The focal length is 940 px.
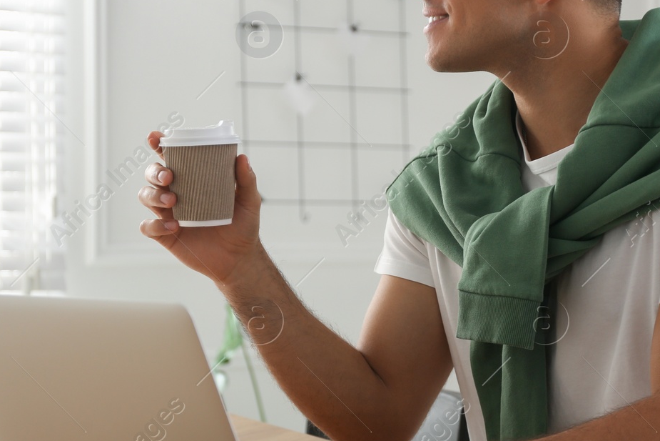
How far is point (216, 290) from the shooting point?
289cm

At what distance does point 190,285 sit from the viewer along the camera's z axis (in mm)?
2882

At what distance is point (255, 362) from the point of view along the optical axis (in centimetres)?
291

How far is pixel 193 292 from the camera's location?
9.45 ft

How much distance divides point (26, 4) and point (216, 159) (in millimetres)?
1918

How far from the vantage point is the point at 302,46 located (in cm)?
294

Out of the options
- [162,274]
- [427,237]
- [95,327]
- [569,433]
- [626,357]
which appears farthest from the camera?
[162,274]

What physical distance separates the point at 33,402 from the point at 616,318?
2.56 ft

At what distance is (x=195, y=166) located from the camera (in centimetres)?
112

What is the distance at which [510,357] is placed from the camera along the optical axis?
4.40 feet

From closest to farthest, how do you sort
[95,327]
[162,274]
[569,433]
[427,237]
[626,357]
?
[95,327], [569,433], [626,357], [427,237], [162,274]

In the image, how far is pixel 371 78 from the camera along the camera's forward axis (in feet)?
9.85

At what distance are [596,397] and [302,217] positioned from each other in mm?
1716

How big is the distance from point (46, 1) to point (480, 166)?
5.83ft

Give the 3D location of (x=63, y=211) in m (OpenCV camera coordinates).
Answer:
(-0.77, -0.03, 2.82)

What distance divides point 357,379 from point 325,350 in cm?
7

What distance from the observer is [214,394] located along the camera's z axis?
76 centimetres

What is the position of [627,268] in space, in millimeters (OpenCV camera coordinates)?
(412, 67, 1284)

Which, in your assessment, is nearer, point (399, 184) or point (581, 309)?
point (581, 309)

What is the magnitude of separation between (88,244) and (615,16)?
70.0 inches

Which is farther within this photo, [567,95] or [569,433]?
[567,95]

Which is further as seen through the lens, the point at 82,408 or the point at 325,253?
the point at 325,253

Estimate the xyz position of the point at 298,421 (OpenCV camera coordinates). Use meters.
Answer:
(-0.10, 0.63, 3.00)
